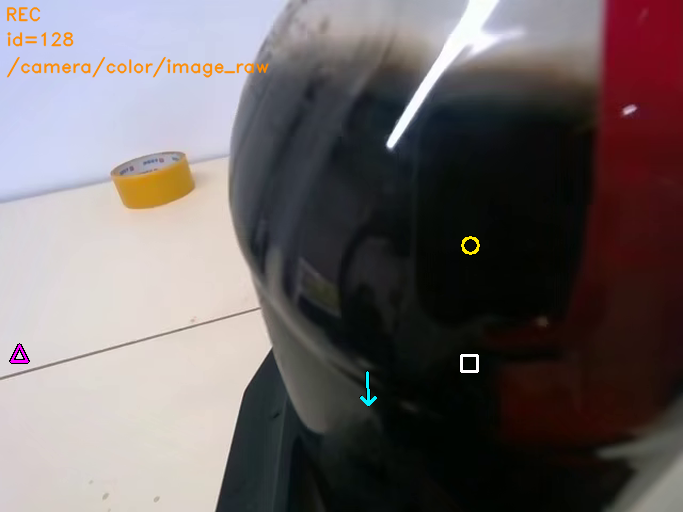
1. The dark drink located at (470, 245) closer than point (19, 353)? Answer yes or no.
Yes.
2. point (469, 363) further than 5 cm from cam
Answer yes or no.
Yes.
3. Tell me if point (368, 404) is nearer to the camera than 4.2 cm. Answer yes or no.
No.
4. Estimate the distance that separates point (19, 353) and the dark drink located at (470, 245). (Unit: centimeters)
29.9 cm.
